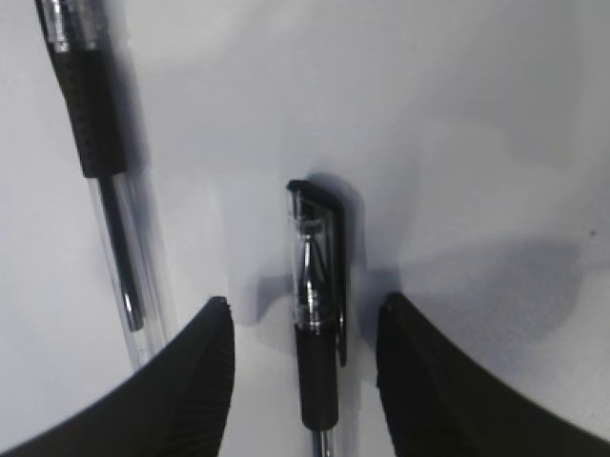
Query: Please compare pixel (79, 297) and pixel (156, 37) and say which is nearer to the camera.
Result: Pixel (156, 37).
Query: Is pixel (533, 94) nearer the camera than pixel (168, 204), or is it the reverse?
Result: Pixel (533, 94).
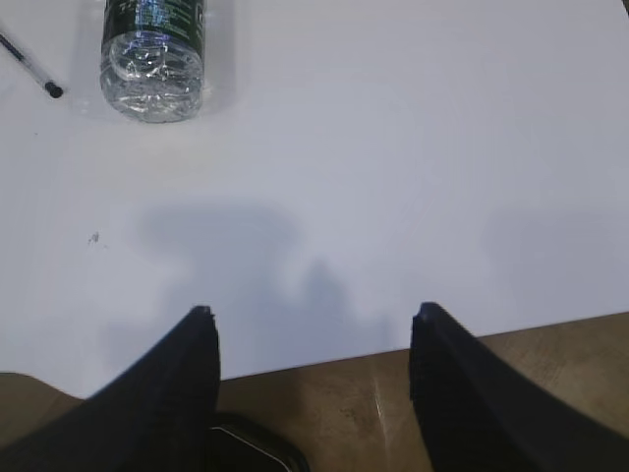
Query: Please compare pixel (165, 451) and pixel (267, 110) and say which is nearer to the camera.
Result: Pixel (165, 451).
Query: Is pixel (546, 299) nearer the camera than pixel (512, 439), or is it the reverse?
Result: Pixel (512, 439).
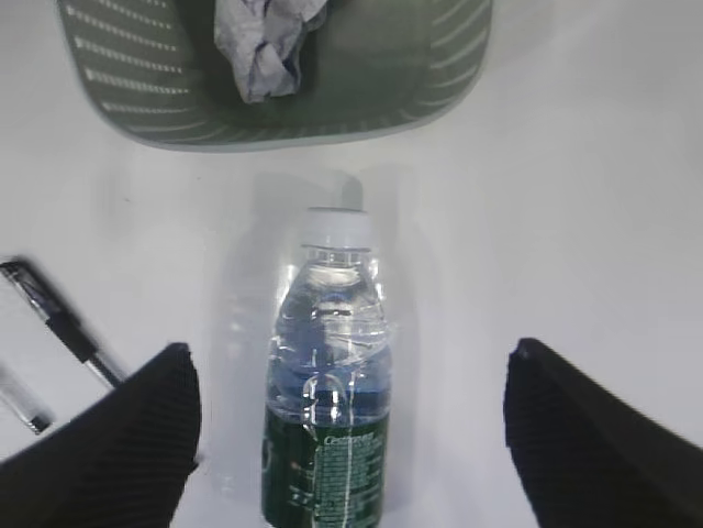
Query: Is pixel (20, 464) nearer the camera than pixel (476, 276), or is it the reverse?
Result: Pixel (20, 464).
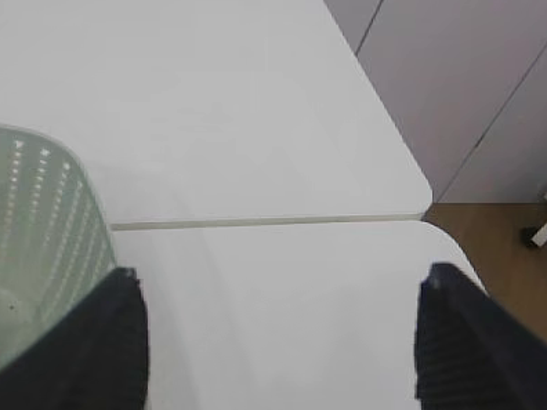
Query: Is pixel (482, 334) nearer the camera than pixel (446, 138), or is it the reverse?
Result: Pixel (482, 334).
